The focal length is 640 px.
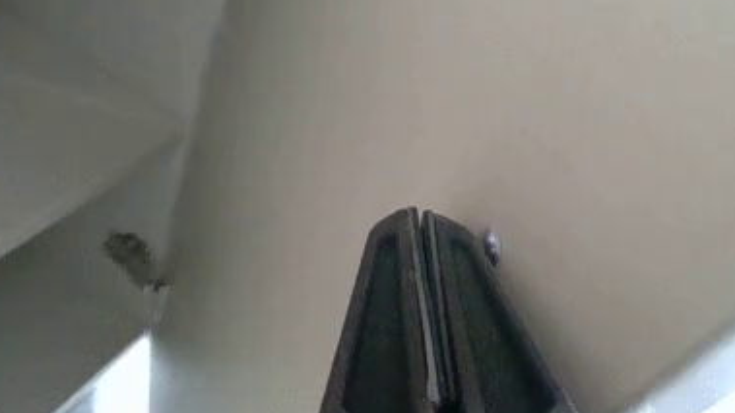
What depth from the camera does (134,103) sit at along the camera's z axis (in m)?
0.47

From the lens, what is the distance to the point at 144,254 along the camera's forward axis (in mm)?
546

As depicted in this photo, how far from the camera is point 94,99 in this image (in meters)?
0.46

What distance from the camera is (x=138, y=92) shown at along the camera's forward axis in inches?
18.85

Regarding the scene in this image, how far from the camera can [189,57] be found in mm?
446

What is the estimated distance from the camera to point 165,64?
458mm

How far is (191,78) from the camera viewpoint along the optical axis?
454 mm
